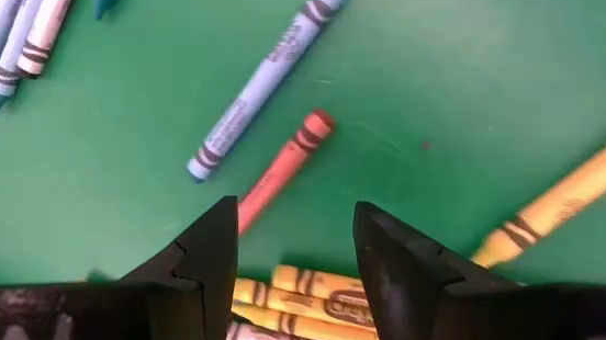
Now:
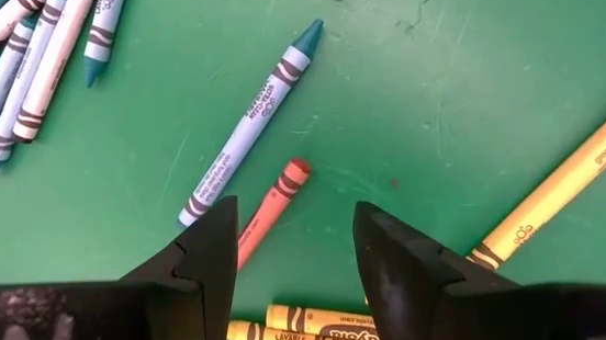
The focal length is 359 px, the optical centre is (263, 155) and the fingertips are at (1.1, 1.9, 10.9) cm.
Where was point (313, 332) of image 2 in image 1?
[321, 296]
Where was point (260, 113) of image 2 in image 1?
[284, 56]
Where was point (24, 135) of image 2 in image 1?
[29, 70]
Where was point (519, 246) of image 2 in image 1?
[563, 221]
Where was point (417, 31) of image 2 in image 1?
out of view
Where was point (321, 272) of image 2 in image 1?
[334, 235]
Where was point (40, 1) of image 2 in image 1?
out of view
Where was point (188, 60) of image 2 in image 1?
out of view
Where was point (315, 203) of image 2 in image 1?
[336, 161]
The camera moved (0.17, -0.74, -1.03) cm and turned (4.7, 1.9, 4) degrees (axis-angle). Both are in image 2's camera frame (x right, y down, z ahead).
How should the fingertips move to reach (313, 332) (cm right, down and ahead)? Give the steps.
Same point in image 1: (321, 296)
Lens distortion: small
Corrected for the turn = (321, 296) rotated by (-4.7, -1.9, -4) degrees = (322, 326)
Parallax in x = 322 - 313 = 9 px, too small to triangulate
Estimated depth ≈ 12.9 cm
Right of the camera = (x - centre x) * depth / focal length = (313 - 263) * 12.9 / 359 = 1.8 cm
Down from the camera = (y - centre y) * depth / focal length = (332 - 155) * 12.9 / 359 = 6.4 cm
Offset = (right, down, depth) - fingertips = (1.8, 6.4, 12.9) - (1.1, 1.9, 10.9) = (0.7, 4.5, 2.0) cm
Between the fingers? no
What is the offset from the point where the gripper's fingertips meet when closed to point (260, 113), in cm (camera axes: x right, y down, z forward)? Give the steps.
Same point in image 1: (284, 56)
Lens distortion: small
Corrected for the turn = (284, 56) rotated by (-4.7, -1.9, -4) degrees = (266, 86)
Parallax in y = 86 - 113 = -27 px
Pixels from centre = 86 - 155 = -69 px
Depth = (focal length * move down - pixels from centre * move ahead) / parallax = (359 * (-0.74) - (-69) * (-1.03)) / (-27) = (-265.66 - 71.07) / (-27) = -336.73 / (-27) = 12.5 cm
Right of the camera = (x - centre x) * depth / focal length = (260 - 263) * 12.5 / 359 = -0.1 cm
Down from the camera = (y - centre y) * depth / focal length = (113 - 155) * 12.5 / 359 = -1.5 cm
Offset = (right, down, depth) - fingertips = (-0.1, -1.5, 12.5) - (1.1, 1.9, 10.9) = (-1.2, -3.4, 1.6) cm
Between the fingers? no
